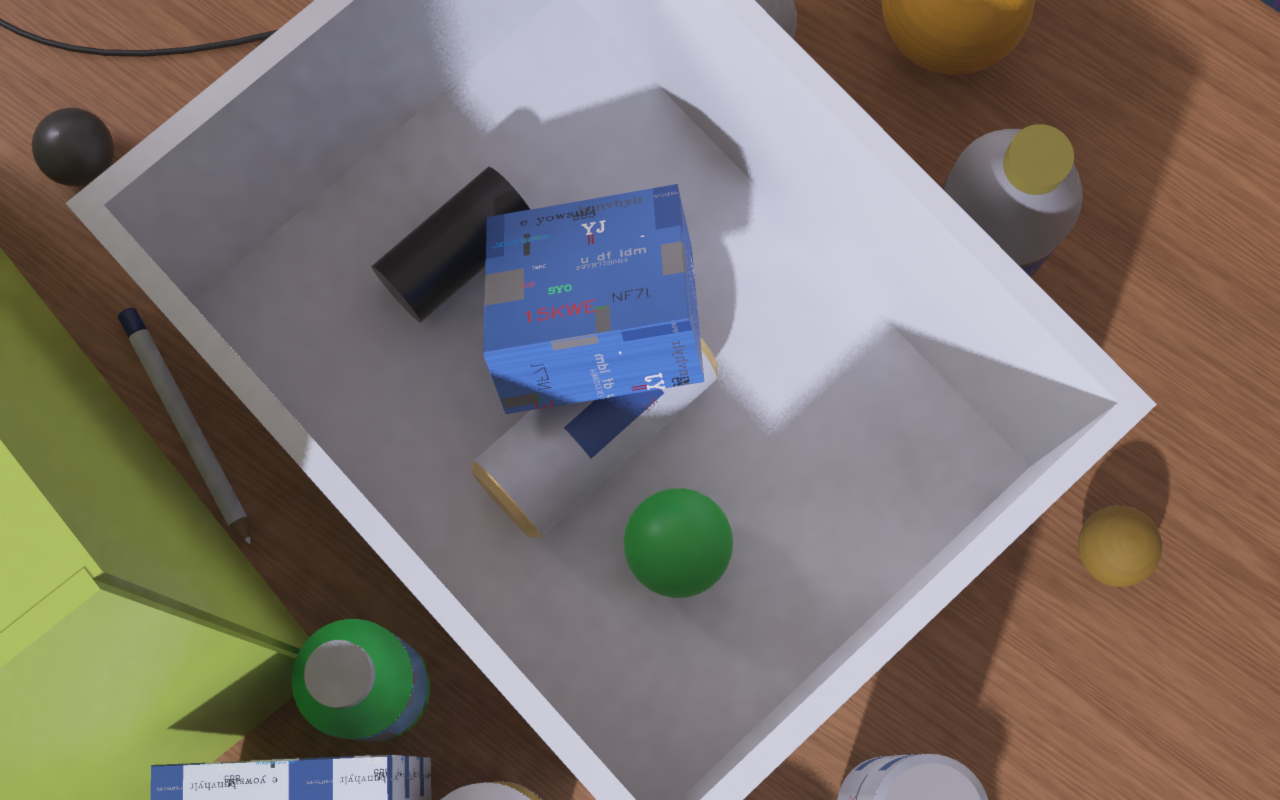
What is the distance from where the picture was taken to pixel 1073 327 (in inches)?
30.67

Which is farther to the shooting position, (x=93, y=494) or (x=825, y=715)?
(x=825, y=715)

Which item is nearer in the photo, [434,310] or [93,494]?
[93,494]

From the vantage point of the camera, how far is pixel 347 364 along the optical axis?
941mm

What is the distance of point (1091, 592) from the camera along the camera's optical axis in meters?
0.924

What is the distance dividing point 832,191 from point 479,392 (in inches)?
8.68

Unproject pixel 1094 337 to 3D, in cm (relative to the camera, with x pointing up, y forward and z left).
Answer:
(3.5, 95.4, -25.1)

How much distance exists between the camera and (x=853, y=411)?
0.940 meters

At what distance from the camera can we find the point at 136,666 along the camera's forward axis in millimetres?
616

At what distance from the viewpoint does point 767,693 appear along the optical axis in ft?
2.978

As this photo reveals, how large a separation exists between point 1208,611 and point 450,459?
0.414 metres

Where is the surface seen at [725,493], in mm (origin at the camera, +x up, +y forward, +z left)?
(-50, 930, -46)

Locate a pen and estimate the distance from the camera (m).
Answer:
(184, 422), 0.925 m

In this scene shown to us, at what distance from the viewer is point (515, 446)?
0.883 m

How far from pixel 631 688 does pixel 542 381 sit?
17.4 cm

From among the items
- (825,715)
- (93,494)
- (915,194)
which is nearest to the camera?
(93,494)

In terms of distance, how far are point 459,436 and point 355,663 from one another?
7.34 inches

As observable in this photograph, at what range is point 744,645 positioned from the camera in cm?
91.3
